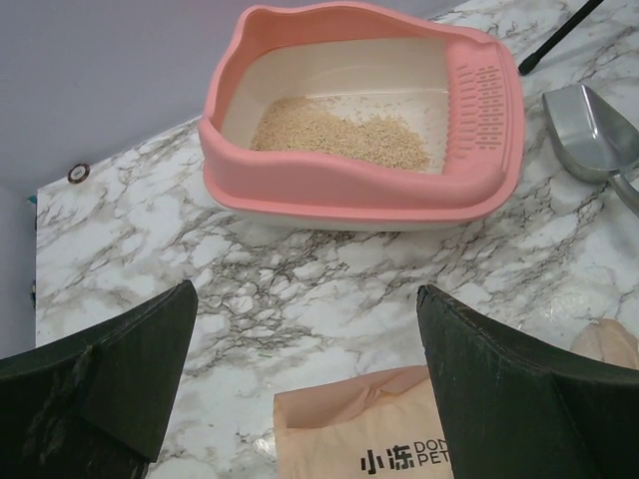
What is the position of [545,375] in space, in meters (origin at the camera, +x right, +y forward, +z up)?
(0.038, 0.066, -0.022)

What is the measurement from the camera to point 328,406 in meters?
0.253

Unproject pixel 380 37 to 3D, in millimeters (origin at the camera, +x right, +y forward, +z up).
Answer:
(77, 508, 271)

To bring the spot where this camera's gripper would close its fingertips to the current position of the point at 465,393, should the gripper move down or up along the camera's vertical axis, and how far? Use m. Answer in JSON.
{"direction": "down", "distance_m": 0.020}

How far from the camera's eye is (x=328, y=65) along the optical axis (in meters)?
0.568

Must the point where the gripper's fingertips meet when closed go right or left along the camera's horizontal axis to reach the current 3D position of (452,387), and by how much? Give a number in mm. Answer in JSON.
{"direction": "right", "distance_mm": 44}

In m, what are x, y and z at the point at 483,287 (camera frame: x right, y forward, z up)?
(0.180, 0.434, -0.049)

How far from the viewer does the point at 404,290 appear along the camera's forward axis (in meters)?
0.451

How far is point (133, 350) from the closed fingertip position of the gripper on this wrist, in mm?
65

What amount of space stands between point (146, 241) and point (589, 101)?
0.614m

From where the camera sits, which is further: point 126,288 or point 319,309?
point 126,288

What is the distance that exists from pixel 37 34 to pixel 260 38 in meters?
0.276

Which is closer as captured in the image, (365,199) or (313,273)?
(365,199)

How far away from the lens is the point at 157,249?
549 mm

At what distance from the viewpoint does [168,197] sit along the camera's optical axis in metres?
0.587

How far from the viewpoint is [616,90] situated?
0.507 meters

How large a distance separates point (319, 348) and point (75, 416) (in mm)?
377

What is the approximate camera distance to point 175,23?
528 mm

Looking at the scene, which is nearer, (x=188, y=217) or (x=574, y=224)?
(x=574, y=224)

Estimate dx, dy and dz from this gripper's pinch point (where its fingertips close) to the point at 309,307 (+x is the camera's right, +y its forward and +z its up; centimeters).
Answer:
(-0.9, 31.7, -5.7)

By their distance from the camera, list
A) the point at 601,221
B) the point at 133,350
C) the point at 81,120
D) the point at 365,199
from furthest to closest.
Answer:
the point at 81,120, the point at 601,221, the point at 365,199, the point at 133,350

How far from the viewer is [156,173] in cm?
61.5

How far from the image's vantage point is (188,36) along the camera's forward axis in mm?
547

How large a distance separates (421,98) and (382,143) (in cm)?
11.1

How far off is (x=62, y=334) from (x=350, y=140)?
1.543 ft

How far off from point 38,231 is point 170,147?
0.806ft

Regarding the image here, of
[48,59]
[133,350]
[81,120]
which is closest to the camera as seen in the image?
[133,350]
